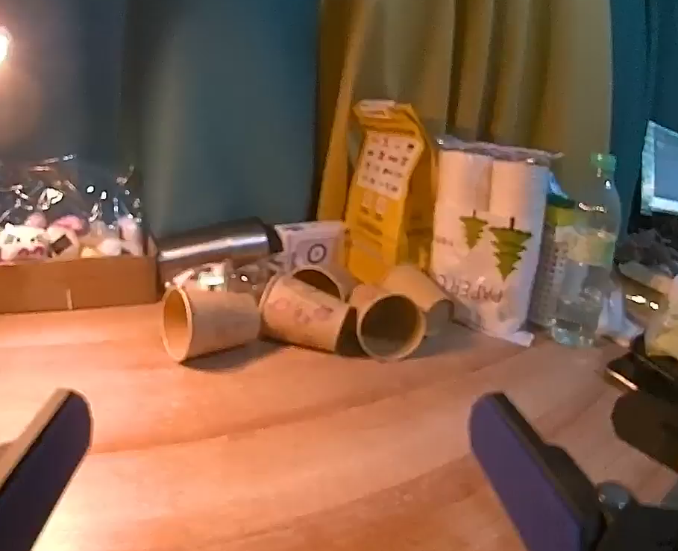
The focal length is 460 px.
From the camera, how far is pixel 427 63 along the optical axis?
706mm

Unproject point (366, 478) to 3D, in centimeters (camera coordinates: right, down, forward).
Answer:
(2.3, 14.6, 30.9)

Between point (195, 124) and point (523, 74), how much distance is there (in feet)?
2.08

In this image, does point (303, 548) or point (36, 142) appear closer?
point (303, 548)

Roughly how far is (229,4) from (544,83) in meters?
0.68

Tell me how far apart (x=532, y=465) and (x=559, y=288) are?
52.0 cm

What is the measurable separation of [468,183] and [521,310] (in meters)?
0.17

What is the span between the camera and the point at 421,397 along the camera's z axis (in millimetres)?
418

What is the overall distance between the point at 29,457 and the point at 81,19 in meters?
0.59

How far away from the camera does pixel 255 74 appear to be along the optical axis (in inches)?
22.46

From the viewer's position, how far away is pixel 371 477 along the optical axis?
0.31 m

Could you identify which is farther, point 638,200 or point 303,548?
point 638,200

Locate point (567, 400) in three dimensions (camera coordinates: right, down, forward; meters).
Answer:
(0.239, 0.126, 0.421)

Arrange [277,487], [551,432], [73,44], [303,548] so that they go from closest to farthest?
[303,548]
[277,487]
[551,432]
[73,44]

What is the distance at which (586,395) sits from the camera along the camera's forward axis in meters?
0.43

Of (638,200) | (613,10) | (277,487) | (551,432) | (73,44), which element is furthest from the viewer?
(638,200)

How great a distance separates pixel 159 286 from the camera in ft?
1.80

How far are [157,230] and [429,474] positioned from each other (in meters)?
0.47

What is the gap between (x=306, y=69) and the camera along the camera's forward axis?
629 mm

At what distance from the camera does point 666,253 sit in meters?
0.53

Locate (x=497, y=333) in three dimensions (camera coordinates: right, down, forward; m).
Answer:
(0.200, 0.072, 0.550)

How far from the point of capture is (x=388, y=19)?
613 mm

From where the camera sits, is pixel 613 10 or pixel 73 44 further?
pixel 613 10
